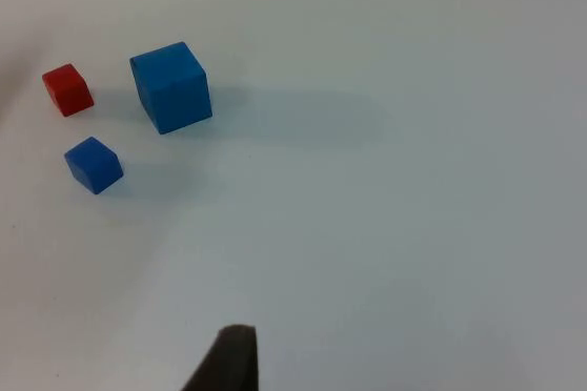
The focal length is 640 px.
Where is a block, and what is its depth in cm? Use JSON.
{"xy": [67, 87], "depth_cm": 55.0}
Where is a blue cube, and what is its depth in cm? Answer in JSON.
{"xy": [170, 78], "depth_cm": 51.7}
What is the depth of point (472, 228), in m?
0.479
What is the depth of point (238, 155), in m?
0.534
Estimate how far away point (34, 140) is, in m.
0.549
